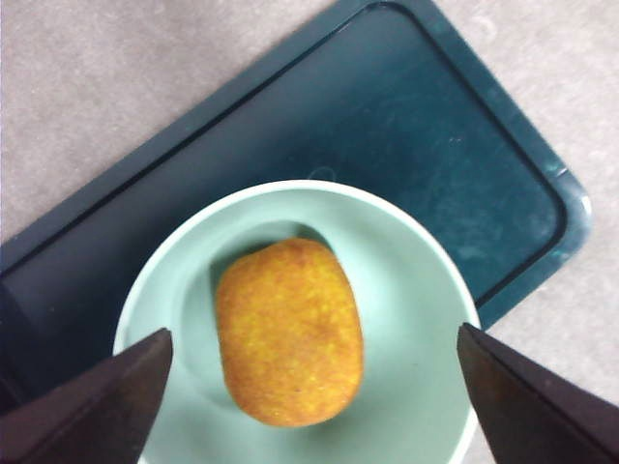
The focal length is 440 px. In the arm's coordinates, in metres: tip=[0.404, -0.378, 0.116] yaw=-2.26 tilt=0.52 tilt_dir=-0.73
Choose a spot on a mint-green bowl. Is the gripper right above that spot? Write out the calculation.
Mint-green bowl: pixel (409, 415)
Where the gripper would land: (317, 331)
Error right in the picture ≈ 0.035 m
Error up in the picture ≈ -0.032 m
Picture right, in the arm's axes = (cos(yaw), sin(yaw)) = (cos(-2.26), sin(-2.26)) = (-0.636, -0.772)
Picture up, in the arm's axes = (-sin(yaw), cos(yaw)) = (0.772, -0.636)
Move = error right × picture right + error up × picture up = 0.035 × (-0.636, -0.772) + (-0.032) × (0.772, -0.636) = (-0.047, -0.007) m
Goal = tip + move = (0.404, -0.378) + (-0.047, -0.007) = (0.357, -0.385) m
Distance to move = √((-0.047)² + (-0.007)²) = 0.048 m
Lined up (within 0.02 m)? 0.048 ≥ 0.02, so no
